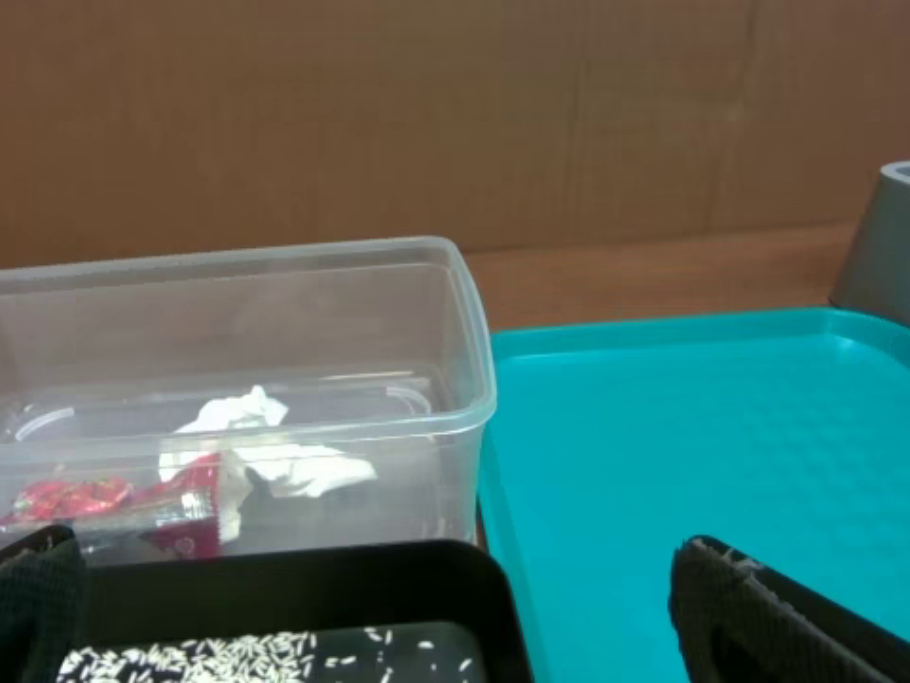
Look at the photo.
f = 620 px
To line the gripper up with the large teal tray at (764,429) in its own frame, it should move 22.2 cm to the right and 12.8 cm down.
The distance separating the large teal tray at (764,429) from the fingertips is 34.2 cm.
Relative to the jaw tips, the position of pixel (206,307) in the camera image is higher.
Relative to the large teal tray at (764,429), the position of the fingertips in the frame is lower.
